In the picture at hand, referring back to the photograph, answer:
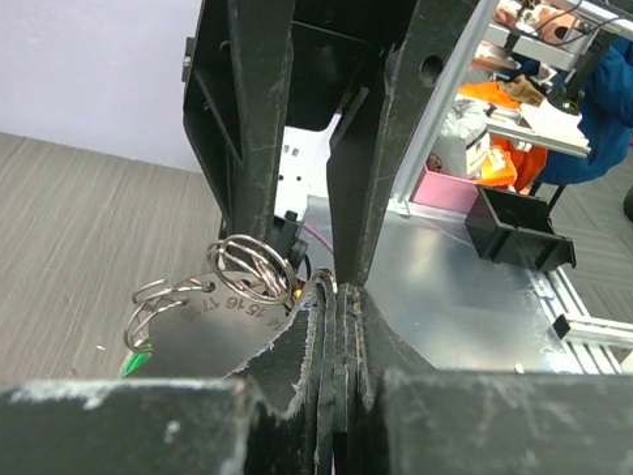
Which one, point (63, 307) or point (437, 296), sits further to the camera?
point (437, 296)

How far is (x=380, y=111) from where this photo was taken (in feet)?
0.540

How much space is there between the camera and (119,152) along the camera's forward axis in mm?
822

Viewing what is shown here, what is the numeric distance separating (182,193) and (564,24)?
0.703 m

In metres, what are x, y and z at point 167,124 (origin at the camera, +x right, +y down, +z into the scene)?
(-0.228, -0.174, 0.798)

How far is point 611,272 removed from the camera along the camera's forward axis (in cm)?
249.7

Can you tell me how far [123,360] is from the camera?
0.534 meters

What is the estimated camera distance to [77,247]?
0.637 metres

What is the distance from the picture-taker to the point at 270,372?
0.081 m

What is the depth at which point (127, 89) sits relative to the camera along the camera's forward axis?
76.1 cm

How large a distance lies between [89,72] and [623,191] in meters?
3.610

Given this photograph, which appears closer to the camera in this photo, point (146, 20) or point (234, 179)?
point (234, 179)

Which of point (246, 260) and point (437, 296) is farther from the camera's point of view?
point (437, 296)

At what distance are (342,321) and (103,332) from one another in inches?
20.01

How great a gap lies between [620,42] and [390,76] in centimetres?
143.6

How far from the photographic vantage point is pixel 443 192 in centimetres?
90.6

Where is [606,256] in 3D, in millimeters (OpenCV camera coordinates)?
(1536, 101, 2614)
